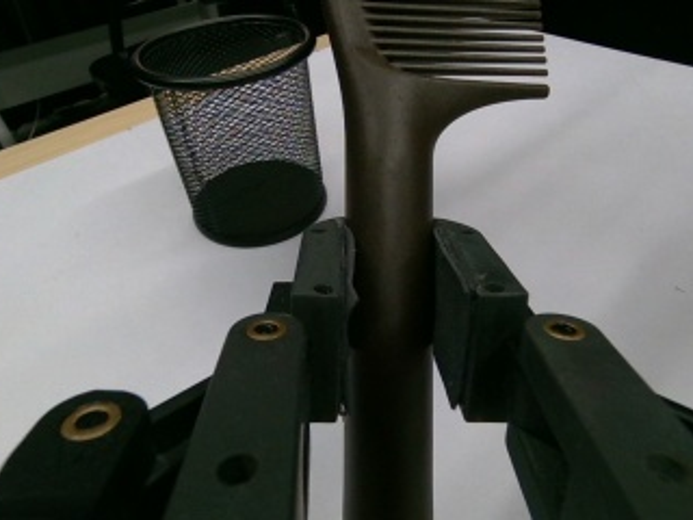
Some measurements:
Between the spot at pixel (312, 380) and the spot at pixel (206, 48), the nearer to the camera turns out to be the spot at pixel (312, 380).
Between the spot at pixel (317, 406) and the spot at pixel (144, 109), the nearer to the camera turns out to be the spot at pixel (317, 406).
Between the spot at pixel (312, 120) and the spot at pixel (408, 341), the nearer to the camera turns out to be the spot at pixel (408, 341).
From the lens, the spot at pixel (520, 96) is about 9.3 centimetres away.
The spot at pixel (312, 380) and the spot at pixel (144, 109) are 46.2 centimetres apart.
Measured point to point, the spot at pixel (408, 341) and the spot at pixel (206, 48) are 23.2 centimetres apart.
